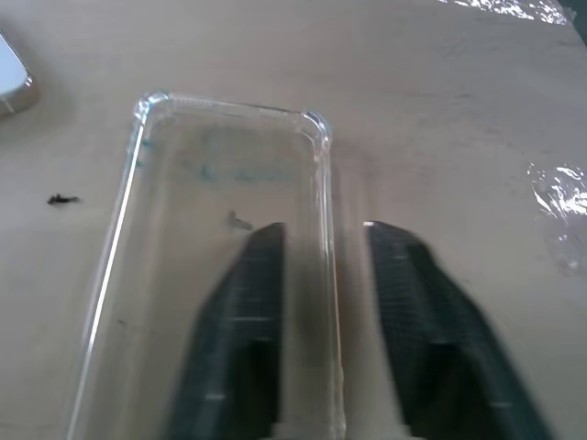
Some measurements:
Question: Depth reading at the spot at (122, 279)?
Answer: 0.093 meters

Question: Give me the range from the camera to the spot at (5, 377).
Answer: 0.079 meters

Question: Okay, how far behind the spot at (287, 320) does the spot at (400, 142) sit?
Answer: 0.038 meters

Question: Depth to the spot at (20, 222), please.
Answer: 0.095 meters

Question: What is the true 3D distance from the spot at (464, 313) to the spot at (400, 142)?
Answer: 0.079 meters

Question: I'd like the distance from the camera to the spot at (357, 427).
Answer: 0.085 meters

